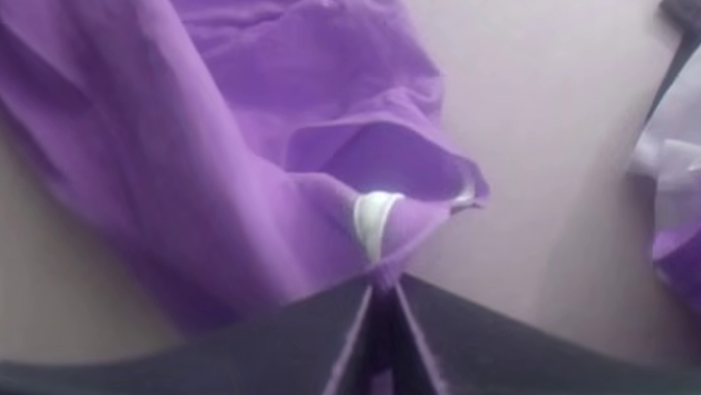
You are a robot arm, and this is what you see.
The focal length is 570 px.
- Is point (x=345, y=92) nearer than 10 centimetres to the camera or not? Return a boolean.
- false
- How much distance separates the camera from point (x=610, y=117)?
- From where the picture was taken, point (x=610, y=117) is about 30.7 centimetres away.
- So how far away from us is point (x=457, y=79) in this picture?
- In this image, the depth of point (x=457, y=79) is roughly 32.3 centimetres.
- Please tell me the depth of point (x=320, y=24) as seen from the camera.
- In camera coordinates, point (x=320, y=24) has a depth of 29.9 centimetres.
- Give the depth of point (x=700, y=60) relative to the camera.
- Point (x=700, y=60) appears at a camera distance of 27.3 centimetres.
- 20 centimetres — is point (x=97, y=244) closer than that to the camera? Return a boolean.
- false
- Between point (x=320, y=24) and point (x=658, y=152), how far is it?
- Straight-line distance, point (x=658, y=152) to point (x=320, y=24): 19.6 centimetres.
